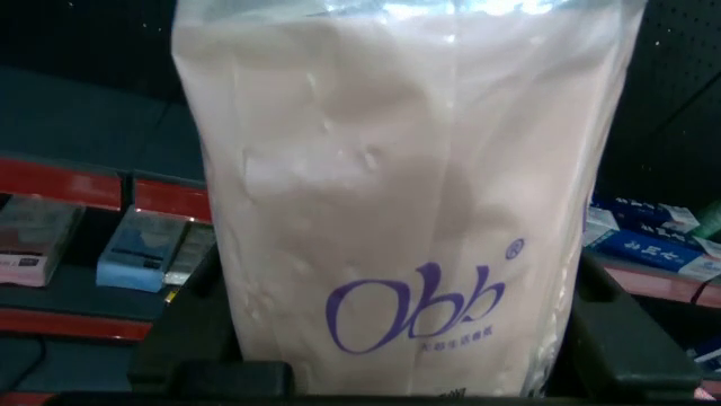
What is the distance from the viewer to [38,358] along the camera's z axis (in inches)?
36.35

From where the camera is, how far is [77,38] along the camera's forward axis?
52.9 cm

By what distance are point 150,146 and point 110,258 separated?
383 millimetres

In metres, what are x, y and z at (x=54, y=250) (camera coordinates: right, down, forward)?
(-0.567, 0.088, 0.704)

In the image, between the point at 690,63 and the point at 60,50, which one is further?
the point at 690,63

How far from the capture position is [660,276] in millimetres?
577

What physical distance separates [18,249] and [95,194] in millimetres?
437

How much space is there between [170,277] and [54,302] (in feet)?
0.641

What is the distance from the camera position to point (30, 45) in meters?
0.506

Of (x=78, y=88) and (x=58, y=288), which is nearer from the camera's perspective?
(x=78, y=88)

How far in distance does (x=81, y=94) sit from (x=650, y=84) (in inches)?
37.82

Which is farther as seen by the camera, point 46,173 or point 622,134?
point 622,134

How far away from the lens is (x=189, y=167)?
0.443 meters

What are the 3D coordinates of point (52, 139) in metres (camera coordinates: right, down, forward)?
(-0.340, -0.073, 0.419)

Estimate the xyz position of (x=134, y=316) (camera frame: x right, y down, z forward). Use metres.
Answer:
(-0.420, 0.214, 0.709)

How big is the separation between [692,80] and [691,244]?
0.357 m

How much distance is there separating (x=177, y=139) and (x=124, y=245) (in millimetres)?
388

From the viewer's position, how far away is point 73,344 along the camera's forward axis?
94.8 centimetres

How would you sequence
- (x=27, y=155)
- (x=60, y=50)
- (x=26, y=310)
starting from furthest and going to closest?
(x=26, y=310)
(x=60, y=50)
(x=27, y=155)

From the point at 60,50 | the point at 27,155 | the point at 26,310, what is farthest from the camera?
the point at 26,310

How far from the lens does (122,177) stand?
41.3 cm

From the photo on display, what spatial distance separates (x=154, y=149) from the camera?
0.449 m

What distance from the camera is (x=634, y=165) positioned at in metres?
0.839
